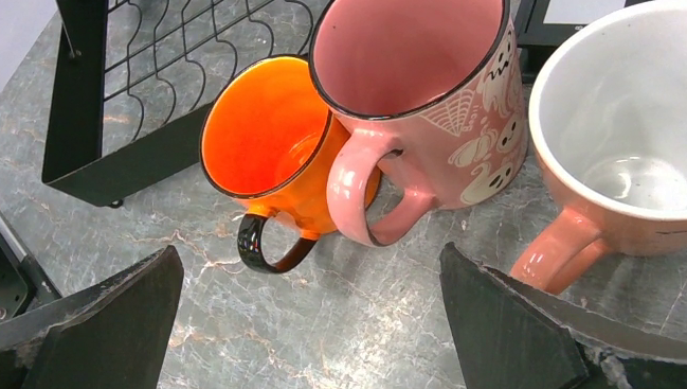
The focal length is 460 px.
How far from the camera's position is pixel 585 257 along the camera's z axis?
0.214 m

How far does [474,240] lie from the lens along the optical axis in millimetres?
269

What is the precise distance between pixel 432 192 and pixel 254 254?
0.331 ft

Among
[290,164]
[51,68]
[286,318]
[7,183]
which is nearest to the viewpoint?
[286,318]

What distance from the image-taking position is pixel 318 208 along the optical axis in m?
0.261

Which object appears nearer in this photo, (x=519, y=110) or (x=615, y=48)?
(x=615, y=48)

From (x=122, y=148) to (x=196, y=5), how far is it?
221mm

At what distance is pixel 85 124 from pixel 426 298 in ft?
1.103

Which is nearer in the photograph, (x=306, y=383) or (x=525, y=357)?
(x=525, y=357)

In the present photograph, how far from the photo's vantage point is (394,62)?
24.9cm

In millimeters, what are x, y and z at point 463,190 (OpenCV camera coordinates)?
(63, -2, 246)

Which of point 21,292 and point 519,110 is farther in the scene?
point 21,292

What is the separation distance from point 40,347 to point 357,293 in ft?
0.744

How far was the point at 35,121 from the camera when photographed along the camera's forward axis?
52.7 centimetres

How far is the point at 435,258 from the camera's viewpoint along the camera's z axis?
0.901ft

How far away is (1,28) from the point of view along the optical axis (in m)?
0.630

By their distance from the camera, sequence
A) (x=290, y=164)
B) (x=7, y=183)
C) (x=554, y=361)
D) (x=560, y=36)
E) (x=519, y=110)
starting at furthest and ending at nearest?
1. (x=7, y=183)
2. (x=290, y=164)
3. (x=560, y=36)
4. (x=519, y=110)
5. (x=554, y=361)

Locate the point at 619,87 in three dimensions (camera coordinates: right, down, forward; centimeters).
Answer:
(11.7, -4.5, 20.2)

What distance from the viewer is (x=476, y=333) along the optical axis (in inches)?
4.59

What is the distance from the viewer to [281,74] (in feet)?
0.904

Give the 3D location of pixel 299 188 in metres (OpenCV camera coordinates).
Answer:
(-0.023, -0.003, 0.238)

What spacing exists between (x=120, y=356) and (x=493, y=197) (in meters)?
0.226

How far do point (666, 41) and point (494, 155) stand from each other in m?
0.078
